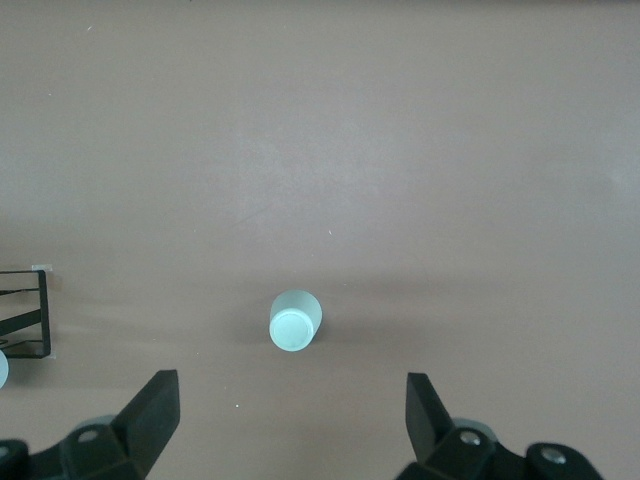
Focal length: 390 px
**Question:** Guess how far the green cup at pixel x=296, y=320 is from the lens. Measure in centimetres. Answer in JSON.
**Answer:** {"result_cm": 48.3}

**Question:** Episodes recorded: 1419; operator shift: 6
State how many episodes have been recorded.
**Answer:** 1419 episodes have been recorded.

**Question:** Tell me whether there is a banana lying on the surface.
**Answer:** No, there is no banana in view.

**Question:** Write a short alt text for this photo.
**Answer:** A pale mint cup-like object sits on a plain greyish surface in front of two black gripper fingers, with a black frame at the left edge.

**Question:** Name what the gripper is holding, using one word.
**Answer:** Nothing

